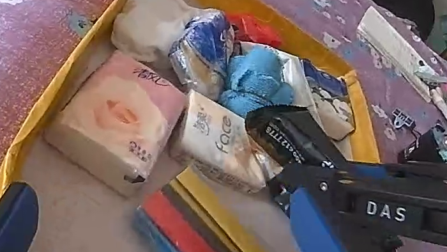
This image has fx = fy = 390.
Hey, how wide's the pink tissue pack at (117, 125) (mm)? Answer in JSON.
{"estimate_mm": 55}
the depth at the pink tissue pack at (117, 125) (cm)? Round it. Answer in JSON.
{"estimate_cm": 20}
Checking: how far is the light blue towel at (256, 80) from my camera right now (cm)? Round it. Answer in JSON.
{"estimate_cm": 27}
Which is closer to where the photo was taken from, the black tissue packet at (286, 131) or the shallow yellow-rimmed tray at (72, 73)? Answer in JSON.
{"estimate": "shallow yellow-rimmed tray"}
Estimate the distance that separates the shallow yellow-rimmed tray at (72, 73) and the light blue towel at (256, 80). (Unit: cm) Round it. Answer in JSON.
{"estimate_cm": 13}
